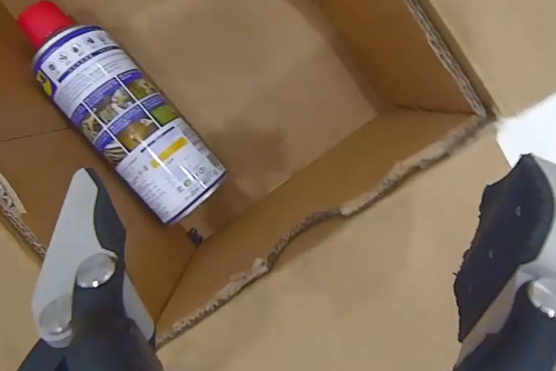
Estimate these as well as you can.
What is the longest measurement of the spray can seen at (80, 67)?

196 millimetres

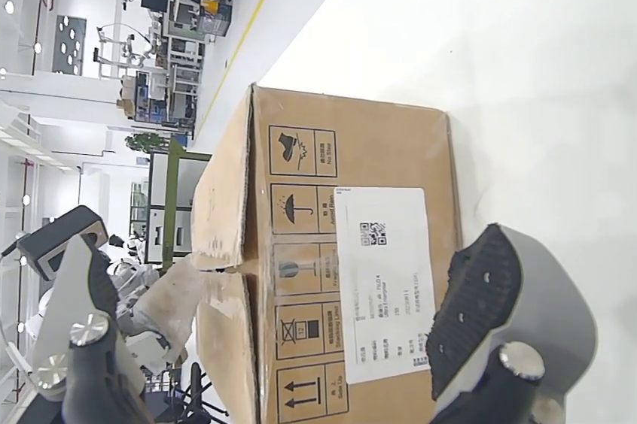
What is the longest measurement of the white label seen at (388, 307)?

131 millimetres

